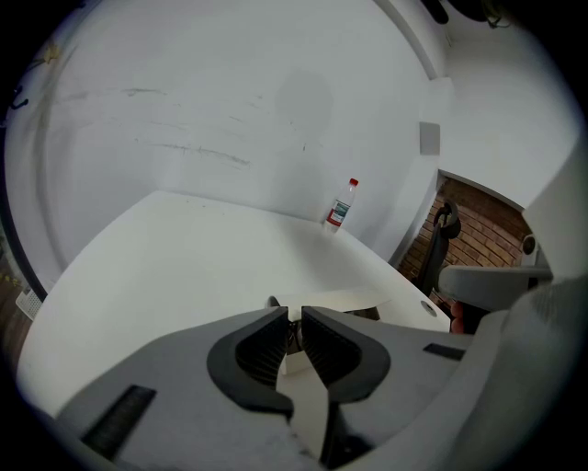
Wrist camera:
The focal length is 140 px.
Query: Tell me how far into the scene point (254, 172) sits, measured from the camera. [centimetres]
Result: Maybe 42.4 cm.
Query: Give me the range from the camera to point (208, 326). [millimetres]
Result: 64 mm from the camera.
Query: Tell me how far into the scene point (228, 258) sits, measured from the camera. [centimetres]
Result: 22.4 cm.
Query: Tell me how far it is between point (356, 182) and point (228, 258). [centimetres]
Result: Estimated: 50.0 cm.
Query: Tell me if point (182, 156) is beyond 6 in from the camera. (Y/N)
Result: Y
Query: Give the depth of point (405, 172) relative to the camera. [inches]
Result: Roughly 29.2 in.
